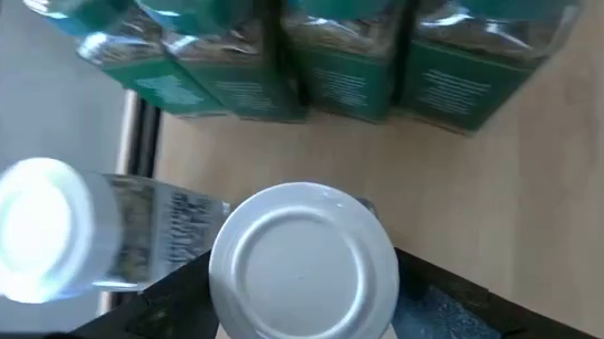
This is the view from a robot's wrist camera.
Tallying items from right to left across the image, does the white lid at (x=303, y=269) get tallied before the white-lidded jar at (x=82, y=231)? yes
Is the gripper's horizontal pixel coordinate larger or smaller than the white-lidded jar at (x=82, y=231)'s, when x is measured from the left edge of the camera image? larger
